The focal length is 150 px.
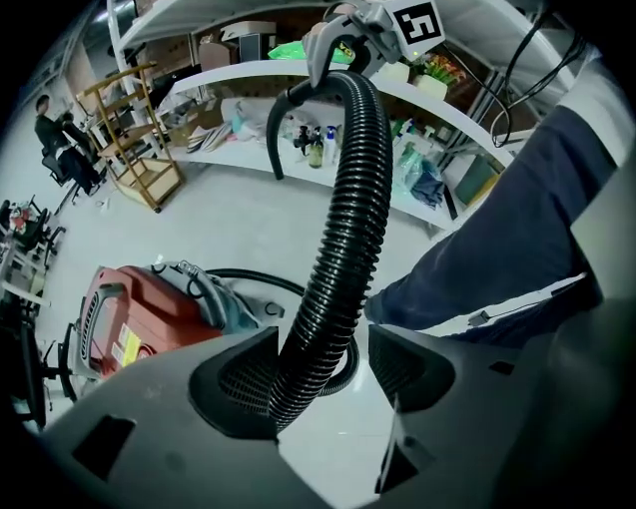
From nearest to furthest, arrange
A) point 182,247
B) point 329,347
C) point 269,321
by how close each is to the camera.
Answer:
point 329,347
point 269,321
point 182,247

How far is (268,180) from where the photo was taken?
82.5cm

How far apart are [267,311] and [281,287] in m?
0.141

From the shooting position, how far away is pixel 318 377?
0.078 meters

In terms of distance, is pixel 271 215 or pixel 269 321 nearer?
pixel 269 321

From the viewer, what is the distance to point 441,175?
2.710 ft

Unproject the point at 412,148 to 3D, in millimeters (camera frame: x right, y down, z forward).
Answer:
(355, -403, 442)

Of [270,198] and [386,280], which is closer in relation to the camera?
[386,280]

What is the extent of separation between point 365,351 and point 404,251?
1.681 ft

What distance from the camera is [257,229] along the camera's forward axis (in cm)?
67.8

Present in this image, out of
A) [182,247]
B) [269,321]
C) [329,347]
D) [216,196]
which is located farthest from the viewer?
[216,196]

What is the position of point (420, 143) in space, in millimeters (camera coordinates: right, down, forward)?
(371, -407, 408)

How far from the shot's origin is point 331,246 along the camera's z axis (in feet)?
0.268

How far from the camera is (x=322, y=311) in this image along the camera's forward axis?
0.256ft

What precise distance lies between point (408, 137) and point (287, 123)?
2.439ft

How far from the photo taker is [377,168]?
78 millimetres

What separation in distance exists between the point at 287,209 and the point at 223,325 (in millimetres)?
632

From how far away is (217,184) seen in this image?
786 millimetres

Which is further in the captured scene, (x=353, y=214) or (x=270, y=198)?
(x=270, y=198)

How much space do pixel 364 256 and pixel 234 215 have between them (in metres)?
0.794

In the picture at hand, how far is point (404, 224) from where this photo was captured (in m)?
0.786

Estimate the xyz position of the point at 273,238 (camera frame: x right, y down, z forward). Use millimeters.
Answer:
(-203, -74, 666)

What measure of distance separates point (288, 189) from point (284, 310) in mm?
640
